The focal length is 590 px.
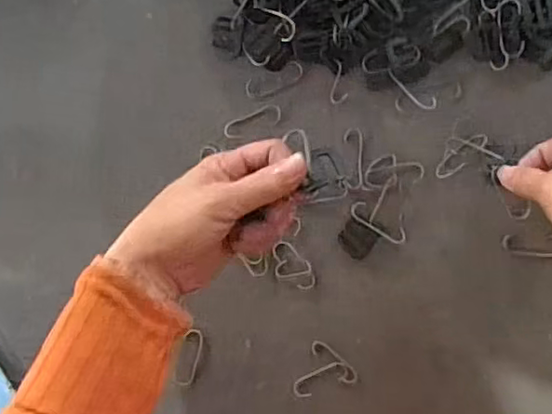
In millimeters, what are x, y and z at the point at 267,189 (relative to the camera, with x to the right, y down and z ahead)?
(-5, -11, 328)

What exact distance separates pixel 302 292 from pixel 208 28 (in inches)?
8.26

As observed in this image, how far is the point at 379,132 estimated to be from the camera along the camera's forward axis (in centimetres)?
42.6

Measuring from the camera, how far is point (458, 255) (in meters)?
0.432

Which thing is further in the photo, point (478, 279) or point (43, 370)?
point (478, 279)

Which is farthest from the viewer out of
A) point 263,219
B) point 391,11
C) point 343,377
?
point 343,377

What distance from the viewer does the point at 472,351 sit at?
17.20 inches

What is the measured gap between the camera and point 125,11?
0.441 metres

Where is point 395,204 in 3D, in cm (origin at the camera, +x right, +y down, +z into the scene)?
(8.7, -0.3, 43.0)

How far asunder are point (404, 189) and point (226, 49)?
16.6 cm

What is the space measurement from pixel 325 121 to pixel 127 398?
9.02 inches

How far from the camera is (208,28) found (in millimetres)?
429

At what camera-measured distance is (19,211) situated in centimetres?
46.8

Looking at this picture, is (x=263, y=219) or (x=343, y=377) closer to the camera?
(x=263, y=219)

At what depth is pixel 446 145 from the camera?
0.418 meters

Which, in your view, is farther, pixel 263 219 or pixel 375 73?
pixel 375 73

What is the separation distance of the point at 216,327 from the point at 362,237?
131mm

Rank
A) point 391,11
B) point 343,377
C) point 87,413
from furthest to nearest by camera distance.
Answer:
point 343,377 → point 391,11 → point 87,413

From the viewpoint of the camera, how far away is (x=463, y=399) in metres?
0.439

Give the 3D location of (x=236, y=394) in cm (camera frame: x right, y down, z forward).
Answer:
(-3.0, 14.2, 46.3)

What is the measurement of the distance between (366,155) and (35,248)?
10.69 inches

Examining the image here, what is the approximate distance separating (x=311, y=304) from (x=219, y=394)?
10.1 cm

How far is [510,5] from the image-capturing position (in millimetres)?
398
